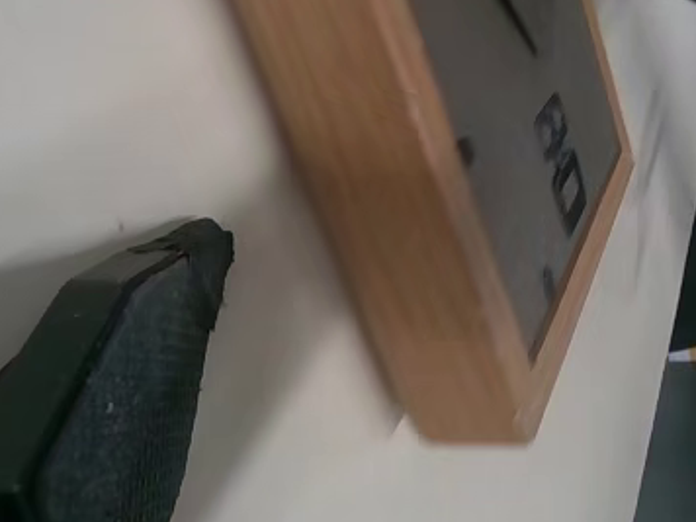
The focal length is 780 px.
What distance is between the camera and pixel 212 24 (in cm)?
10.7

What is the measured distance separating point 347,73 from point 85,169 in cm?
3.6

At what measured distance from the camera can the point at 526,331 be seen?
132 millimetres

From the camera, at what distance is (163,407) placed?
8.1 centimetres

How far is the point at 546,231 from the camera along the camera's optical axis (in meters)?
0.15

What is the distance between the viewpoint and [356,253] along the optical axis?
0.12 m

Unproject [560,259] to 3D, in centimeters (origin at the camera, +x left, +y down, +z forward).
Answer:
(-4.3, 0.0, 15.5)

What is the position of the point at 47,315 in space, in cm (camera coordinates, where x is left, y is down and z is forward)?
(2.7, 0.5, 7.2)

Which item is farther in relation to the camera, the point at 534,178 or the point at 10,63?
the point at 534,178

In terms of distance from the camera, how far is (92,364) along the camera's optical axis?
2.67 inches

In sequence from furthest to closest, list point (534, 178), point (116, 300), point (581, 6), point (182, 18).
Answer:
point (581, 6) > point (534, 178) > point (182, 18) > point (116, 300)

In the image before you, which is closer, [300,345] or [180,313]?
[180,313]

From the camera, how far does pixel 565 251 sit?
0.16 meters

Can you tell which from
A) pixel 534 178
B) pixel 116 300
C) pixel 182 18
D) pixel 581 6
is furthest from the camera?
pixel 581 6

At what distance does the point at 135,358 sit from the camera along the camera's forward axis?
0.244 ft

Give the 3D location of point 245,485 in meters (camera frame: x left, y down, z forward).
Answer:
(0.013, 0.030, 0.108)

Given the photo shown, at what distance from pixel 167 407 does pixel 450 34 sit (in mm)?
66

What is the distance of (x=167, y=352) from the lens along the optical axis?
0.267 ft

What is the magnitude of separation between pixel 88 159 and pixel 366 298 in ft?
0.16

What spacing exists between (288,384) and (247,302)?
1.5 cm

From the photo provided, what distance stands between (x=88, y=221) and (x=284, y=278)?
0.107ft

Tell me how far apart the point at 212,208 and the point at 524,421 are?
2.41 inches

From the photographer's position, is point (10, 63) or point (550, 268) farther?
point (550, 268)
